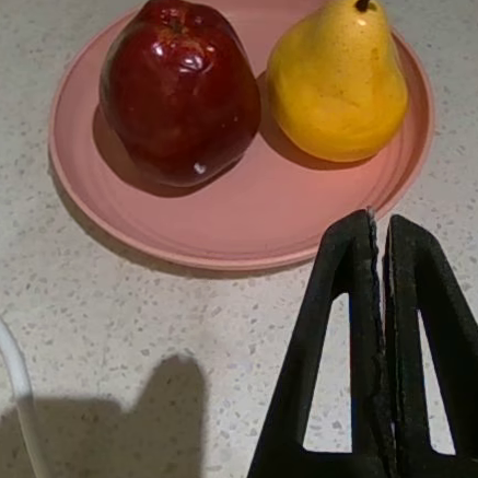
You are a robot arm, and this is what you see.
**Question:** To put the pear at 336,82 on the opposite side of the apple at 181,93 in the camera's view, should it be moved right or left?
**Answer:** left

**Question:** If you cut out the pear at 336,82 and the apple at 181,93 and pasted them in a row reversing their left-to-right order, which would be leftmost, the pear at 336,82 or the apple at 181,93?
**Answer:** the pear

